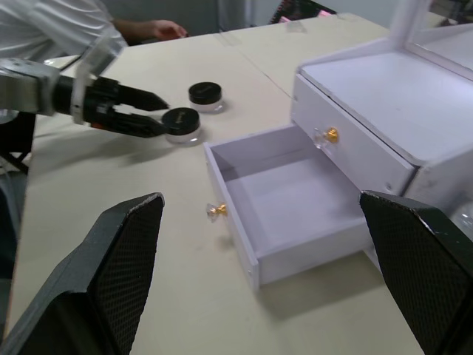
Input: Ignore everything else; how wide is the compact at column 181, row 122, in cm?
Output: 4.4
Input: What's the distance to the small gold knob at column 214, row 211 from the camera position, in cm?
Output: 26.5
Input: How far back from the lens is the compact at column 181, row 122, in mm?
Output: 386
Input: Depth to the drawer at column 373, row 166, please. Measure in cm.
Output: 21.4
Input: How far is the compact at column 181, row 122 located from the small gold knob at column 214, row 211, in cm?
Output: 16.7
